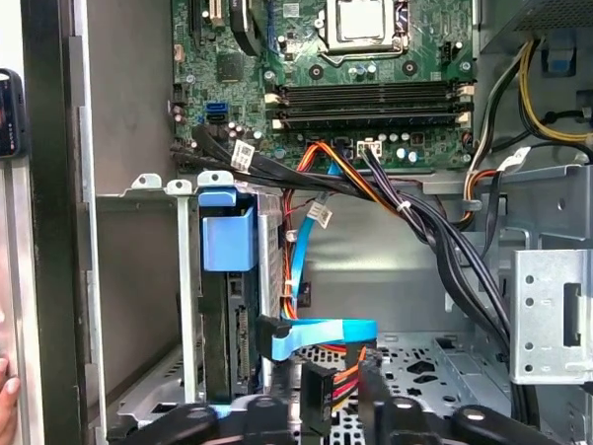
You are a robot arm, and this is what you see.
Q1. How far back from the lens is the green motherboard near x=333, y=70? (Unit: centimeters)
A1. 31.7

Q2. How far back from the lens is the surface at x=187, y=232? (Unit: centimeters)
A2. 19.3

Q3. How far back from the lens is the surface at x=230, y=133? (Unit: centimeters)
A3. 31.8

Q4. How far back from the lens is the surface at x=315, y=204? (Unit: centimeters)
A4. 28.7

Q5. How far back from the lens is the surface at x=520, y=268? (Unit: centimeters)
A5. 17.0

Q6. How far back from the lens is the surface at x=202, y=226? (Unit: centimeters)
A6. 18.9

